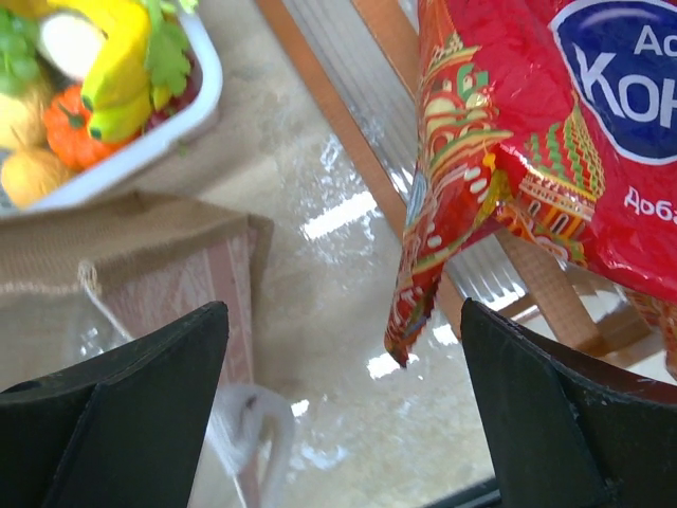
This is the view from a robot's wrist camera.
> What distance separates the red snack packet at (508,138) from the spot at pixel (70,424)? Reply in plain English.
Best guess: 11.0 cm.
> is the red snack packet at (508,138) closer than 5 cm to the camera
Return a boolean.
false
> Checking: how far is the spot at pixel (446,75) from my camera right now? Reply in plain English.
Around 12.7 cm.
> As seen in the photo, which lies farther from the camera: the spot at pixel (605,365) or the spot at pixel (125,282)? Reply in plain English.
The spot at pixel (125,282) is more distant.
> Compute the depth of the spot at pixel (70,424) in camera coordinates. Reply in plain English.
Estimated at 6.5 cm.
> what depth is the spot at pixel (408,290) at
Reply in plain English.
The spot at pixel (408,290) sits about 13.6 cm away.
